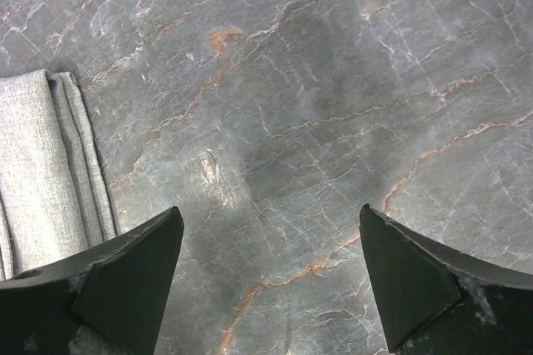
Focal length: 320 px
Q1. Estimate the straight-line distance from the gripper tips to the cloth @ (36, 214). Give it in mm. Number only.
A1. 181

